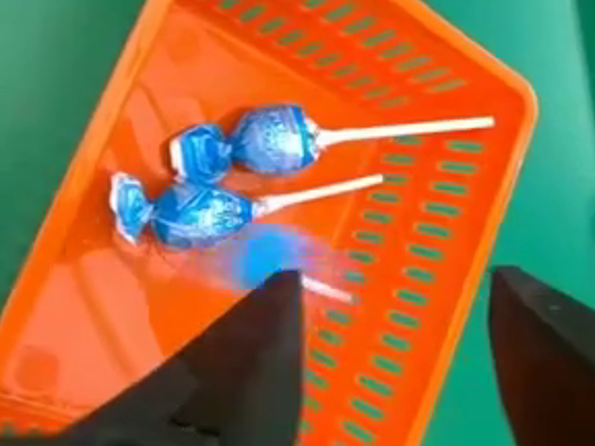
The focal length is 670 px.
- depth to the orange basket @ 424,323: 19.5 cm.
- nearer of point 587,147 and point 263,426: Point 263,426.
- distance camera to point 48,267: 13.4 cm.
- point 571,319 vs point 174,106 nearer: Point 571,319.
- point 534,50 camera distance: 27.1 cm.
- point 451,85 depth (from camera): 19.2 cm.
